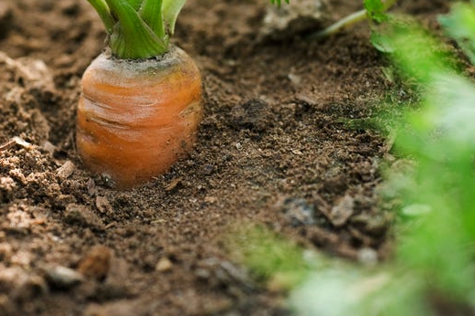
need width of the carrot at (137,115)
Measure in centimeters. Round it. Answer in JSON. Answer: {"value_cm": 4}
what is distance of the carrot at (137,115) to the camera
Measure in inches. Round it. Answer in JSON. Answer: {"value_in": 13}
